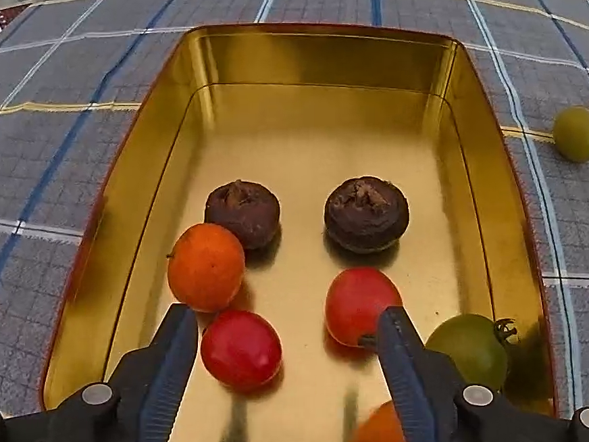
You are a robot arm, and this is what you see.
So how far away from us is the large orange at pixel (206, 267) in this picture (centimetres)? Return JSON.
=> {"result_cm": 16.0}
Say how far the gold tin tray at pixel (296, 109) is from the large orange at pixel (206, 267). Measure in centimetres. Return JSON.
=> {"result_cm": 13.9}
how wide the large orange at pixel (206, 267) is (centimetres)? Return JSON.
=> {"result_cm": 3.1}
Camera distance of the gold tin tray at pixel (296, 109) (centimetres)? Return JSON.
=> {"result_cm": 26.1}
